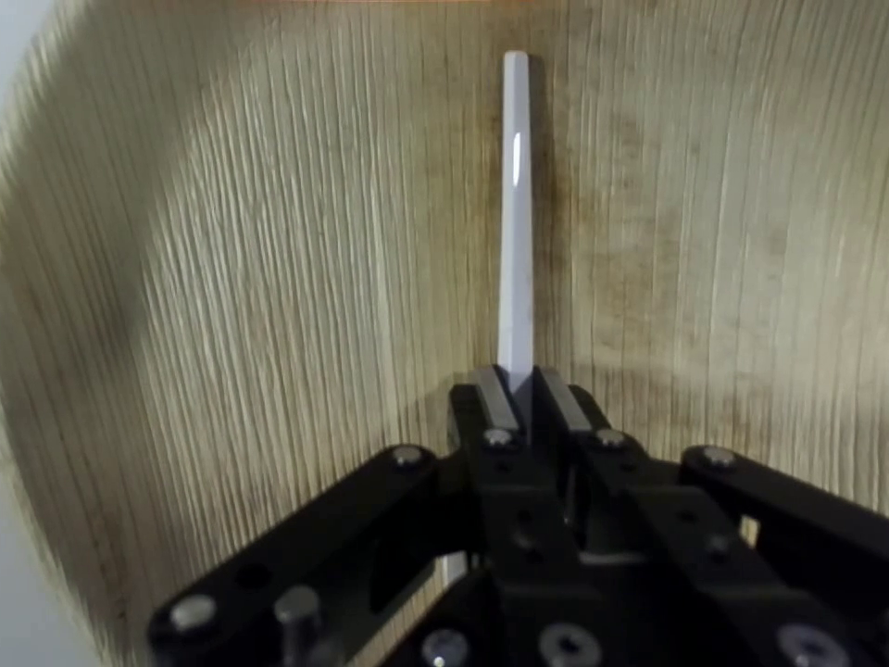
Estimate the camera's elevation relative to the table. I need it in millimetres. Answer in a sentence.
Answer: It's 169mm up.
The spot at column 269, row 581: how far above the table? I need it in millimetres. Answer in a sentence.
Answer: Its height is 82mm.
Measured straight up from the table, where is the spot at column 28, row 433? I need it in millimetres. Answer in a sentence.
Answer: It's 18mm up.
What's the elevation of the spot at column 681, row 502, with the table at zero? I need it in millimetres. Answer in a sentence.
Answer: It's 70mm up.
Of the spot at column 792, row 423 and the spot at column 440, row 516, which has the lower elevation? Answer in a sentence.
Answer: The spot at column 792, row 423 is lower.
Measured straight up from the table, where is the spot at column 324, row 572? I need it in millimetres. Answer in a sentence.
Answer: Its height is 79mm.
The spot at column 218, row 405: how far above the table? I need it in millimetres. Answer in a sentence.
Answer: It's 0mm up.
